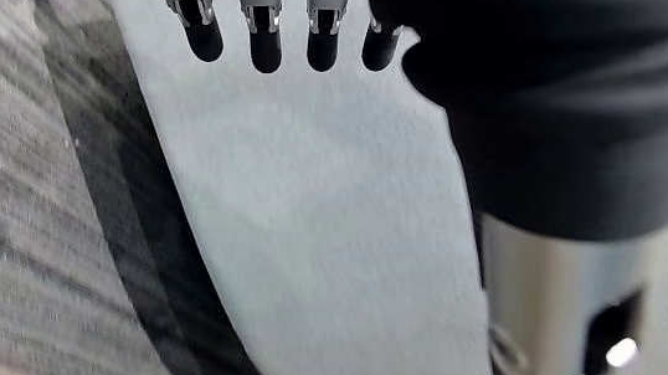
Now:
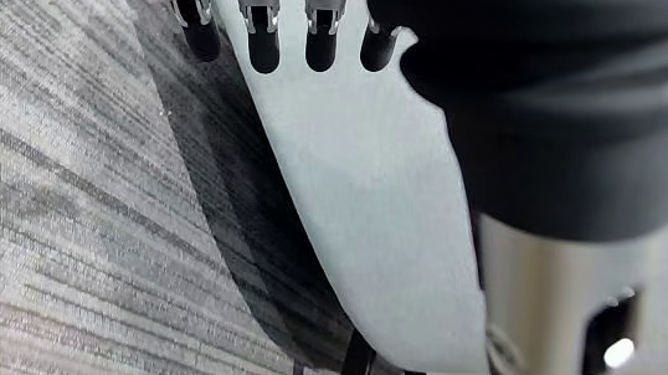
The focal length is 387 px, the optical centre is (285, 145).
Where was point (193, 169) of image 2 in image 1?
[101, 203]
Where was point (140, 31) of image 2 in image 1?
[50, 55]
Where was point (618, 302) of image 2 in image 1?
on the gripper
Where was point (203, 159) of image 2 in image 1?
[114, 192]
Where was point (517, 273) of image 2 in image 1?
on the gripper
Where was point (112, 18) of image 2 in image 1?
[16, 41]
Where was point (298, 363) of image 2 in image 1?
out of view
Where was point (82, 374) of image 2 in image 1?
out of view
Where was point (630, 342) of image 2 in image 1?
on the gripper
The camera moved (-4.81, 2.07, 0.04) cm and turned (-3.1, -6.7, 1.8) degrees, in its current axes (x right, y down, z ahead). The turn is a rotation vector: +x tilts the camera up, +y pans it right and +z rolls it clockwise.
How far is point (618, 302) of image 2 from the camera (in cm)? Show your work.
In image 1: it moves with the camera, so can't triangulate
Depth ≈ 6.3 cm
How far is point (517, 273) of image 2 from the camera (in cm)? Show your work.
In image 1: it moves with the camera, so can't triangulate
Depth ≈ 6.7 cm
